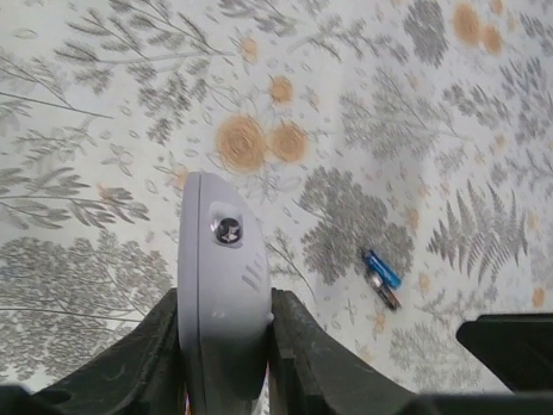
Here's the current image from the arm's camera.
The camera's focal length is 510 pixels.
> By what amount is the spot at <551, 129> deeper than the spot at <408, 336>? A rough figure will do. Don't use digits.
Fifteen centimetres
> Let me know the depth of the spot at <202, 105>. A rough figure will do. Don't use digits.
Thirty-five centimetres
> Is the spot at <61, 317> further back in the scene than the spot at <310, 84>? (yes/no)
No
